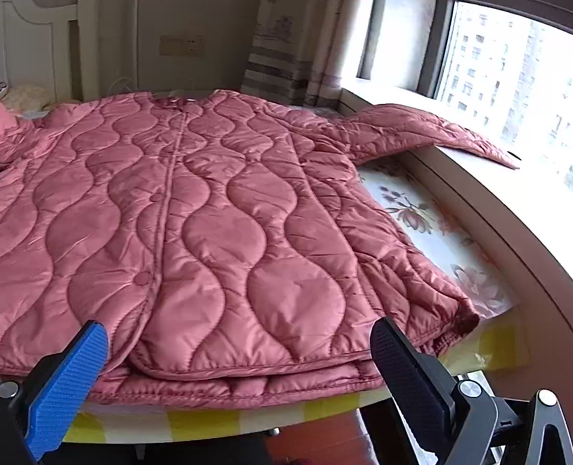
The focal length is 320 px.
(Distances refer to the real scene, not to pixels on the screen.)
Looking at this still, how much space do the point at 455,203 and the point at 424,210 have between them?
54mm

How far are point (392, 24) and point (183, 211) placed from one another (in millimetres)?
909

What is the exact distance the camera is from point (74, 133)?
15.76 inches

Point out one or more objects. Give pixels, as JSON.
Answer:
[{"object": "window sill", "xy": [545, 255]}]

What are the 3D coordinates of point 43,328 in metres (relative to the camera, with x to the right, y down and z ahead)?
(-0.164, 0.067, 0.164)

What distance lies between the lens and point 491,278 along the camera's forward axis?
1.107ft

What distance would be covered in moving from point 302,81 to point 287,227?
705mm

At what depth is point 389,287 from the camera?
0.258 metres

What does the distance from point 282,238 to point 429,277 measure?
0.139 metres

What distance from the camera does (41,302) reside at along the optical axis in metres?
0.179

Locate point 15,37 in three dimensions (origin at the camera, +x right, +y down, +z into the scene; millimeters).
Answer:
(-1039, -811, 726)

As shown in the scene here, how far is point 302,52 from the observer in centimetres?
80.3

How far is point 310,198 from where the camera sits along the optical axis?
0.349 m

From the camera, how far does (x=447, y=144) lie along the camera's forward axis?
455mm

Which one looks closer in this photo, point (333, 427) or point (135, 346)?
point (135, 346)

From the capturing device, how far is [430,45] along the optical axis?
0.844 m

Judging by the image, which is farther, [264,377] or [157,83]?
[157,83]

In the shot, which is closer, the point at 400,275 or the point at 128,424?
the point at 128,424
